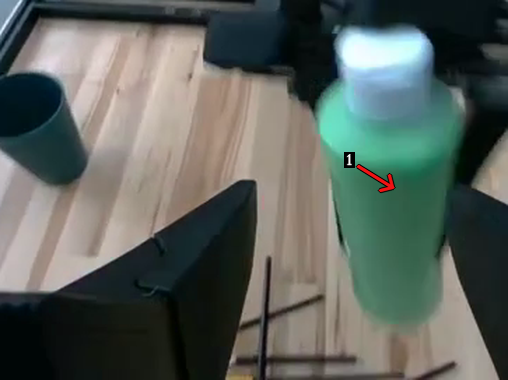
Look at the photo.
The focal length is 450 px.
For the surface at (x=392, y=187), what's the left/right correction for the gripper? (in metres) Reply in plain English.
Around 0.015m right.
